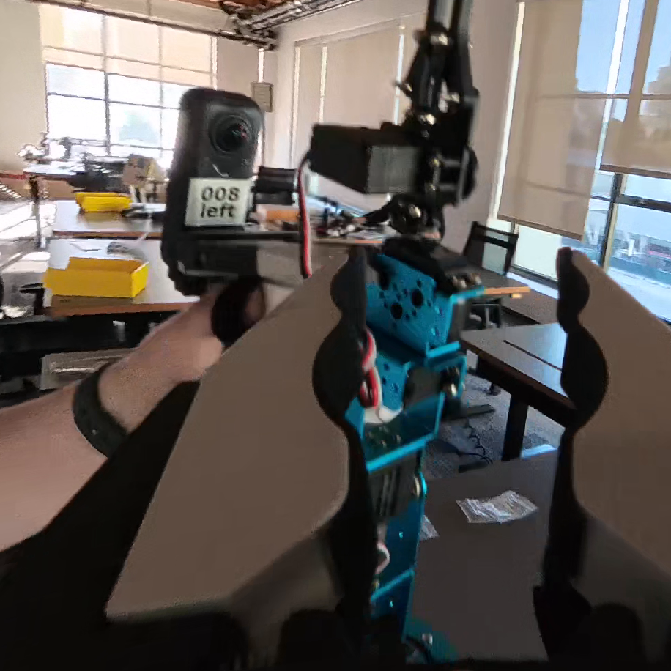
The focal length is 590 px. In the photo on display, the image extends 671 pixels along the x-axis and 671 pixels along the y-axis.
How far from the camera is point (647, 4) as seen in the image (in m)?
3.717

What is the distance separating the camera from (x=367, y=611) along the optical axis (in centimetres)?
31.2

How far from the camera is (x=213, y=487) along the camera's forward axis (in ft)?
0.267

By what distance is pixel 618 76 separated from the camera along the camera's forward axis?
13.153 feet

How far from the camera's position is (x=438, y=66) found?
9.07 inches

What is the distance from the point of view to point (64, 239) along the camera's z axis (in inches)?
132.81

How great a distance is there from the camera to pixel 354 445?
0.086 metres
